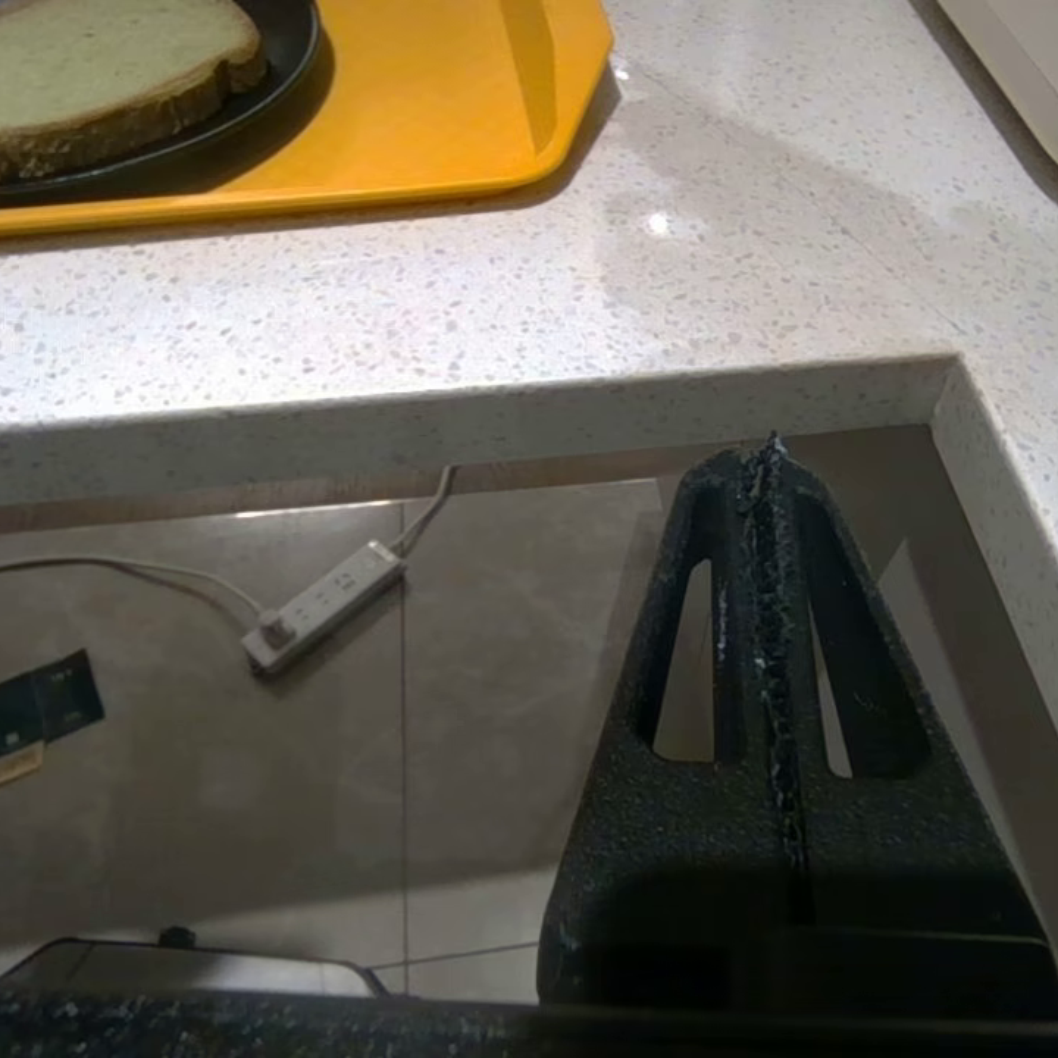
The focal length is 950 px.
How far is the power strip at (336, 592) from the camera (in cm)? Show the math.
Actual size ≈ 21.7 cm
Edges: (250, 660), (391, 550)
Size in pixels = √((391 - 250)² + (660 - 550)²) = 179 px
Distance = focal length · actual size / size in pixels = 950 · 21.7 / 179 = 115.2 cm
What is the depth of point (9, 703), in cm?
110.6
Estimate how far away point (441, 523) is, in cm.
129.8
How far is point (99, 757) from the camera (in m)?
1.073
